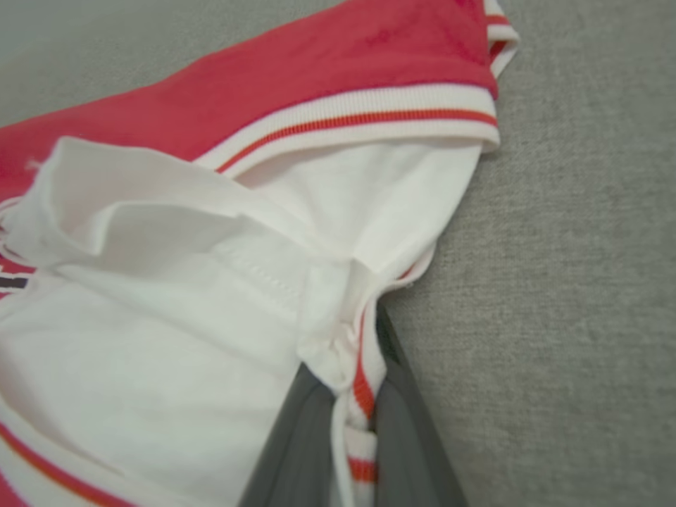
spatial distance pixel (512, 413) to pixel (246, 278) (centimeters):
7.4
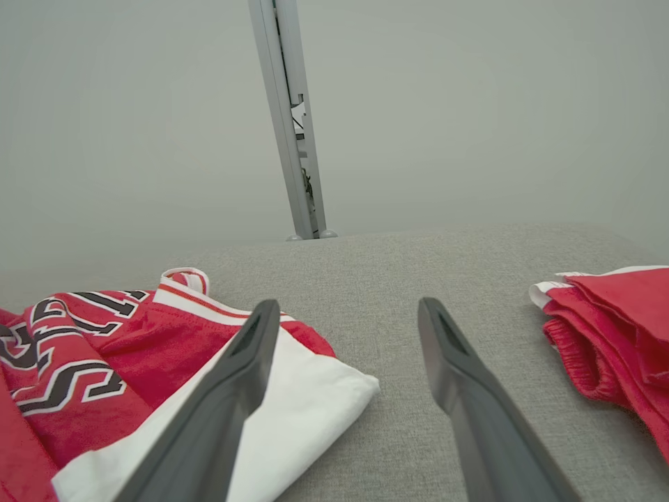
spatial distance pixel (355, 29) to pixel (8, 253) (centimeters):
86.9
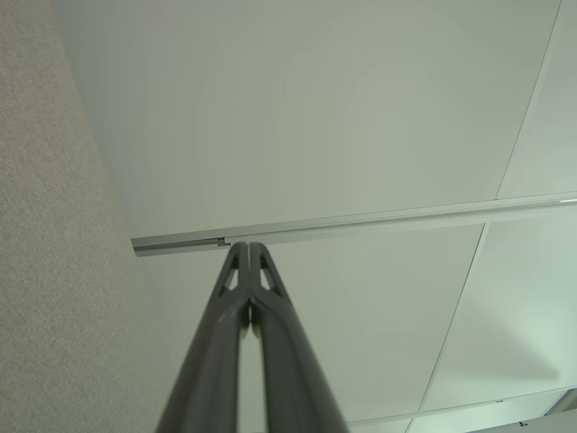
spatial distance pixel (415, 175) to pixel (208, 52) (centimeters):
58.6
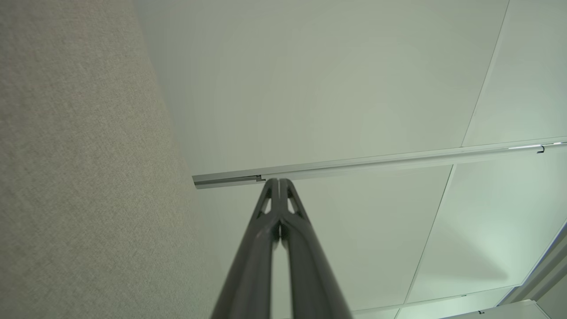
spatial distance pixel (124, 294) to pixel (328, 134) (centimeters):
66.8
